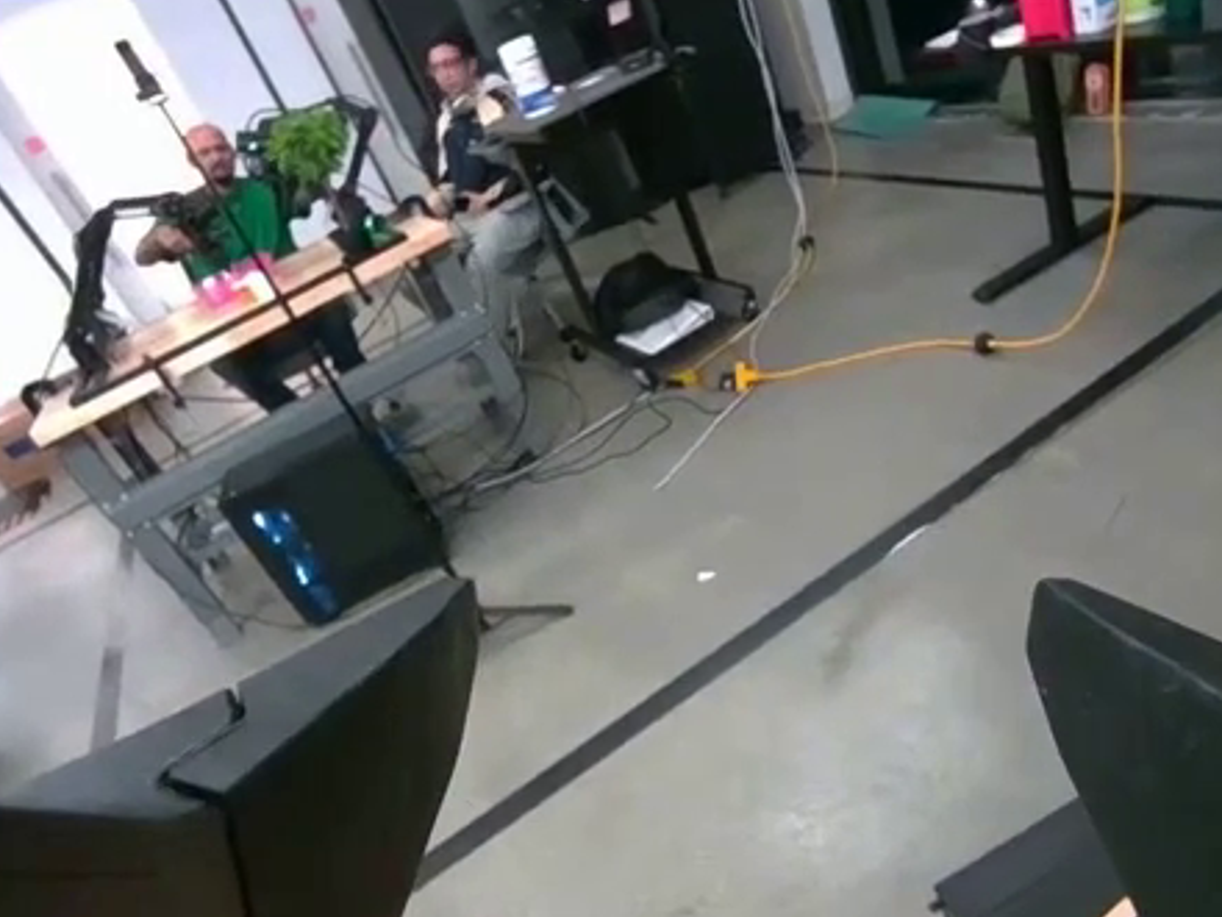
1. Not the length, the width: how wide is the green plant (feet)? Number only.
0.7
